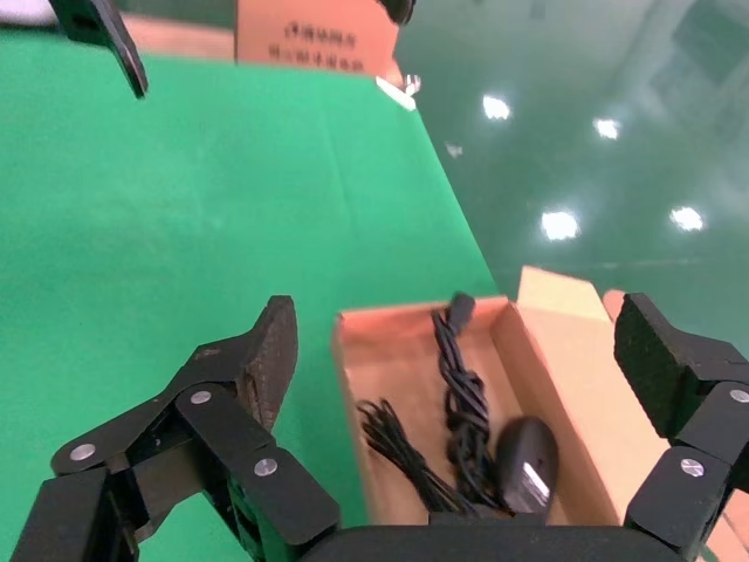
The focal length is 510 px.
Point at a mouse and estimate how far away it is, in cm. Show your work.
Pixel: (524, 445)
Opposite edges: (495, 462), (558, 468)
Size in the image = √((558 − 495)² + (468 − 462)²) = 63 px
True size ≈ 5.5 cm
Depth = focal length × true size ÷ size in the image = 510 × 5.5 ÷ 63 = 44.5 cm
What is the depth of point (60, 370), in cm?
39.6
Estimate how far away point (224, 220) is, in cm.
53.7
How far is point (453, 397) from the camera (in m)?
0.460
